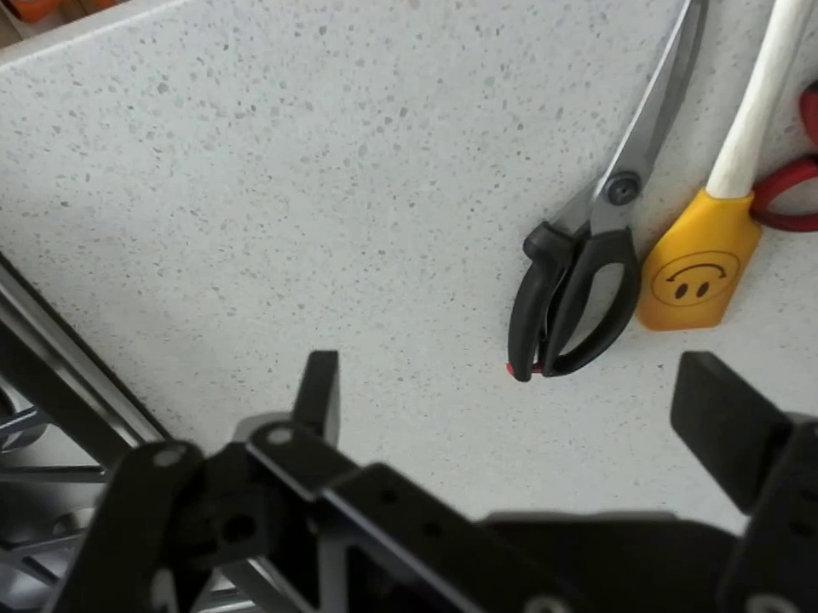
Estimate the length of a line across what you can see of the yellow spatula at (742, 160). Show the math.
Real size: about 17.9 cm
Endpoints: (664, 330), (799, 40)
Size in the image = sqrt((799 - 664)^2 + (330 - 40)^2) = 320 px
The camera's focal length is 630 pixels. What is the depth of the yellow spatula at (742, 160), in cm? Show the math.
Depth = focal length * real size / size in the image = 630 * 17.9 / 320 = 35.2 cm
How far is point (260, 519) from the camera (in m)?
0.115
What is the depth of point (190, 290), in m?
0.364
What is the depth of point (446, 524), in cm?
8.6
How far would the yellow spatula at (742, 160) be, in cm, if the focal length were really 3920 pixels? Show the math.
Depth = focal length * real size / size in the image = 3920 * 17.9 / 320 = 219.3 cm
